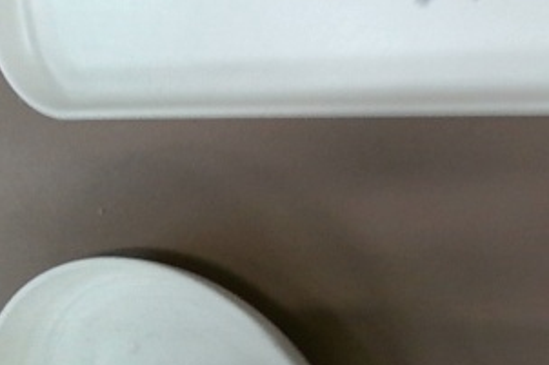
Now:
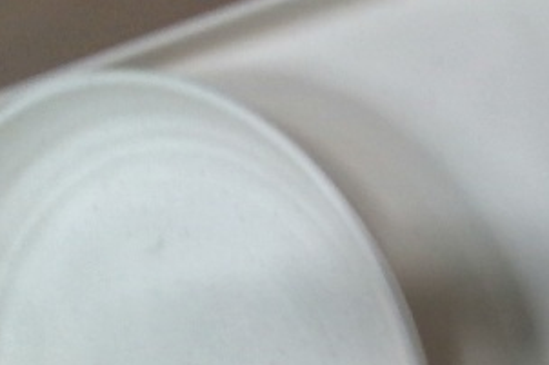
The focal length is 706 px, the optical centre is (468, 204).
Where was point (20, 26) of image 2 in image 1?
out of view
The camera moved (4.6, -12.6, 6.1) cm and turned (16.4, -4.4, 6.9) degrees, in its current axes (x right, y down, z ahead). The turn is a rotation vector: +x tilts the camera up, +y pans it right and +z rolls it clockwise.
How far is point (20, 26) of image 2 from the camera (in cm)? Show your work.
Match in image 1: out of view, so can't triangulate
Depth ~ 22.1 cm
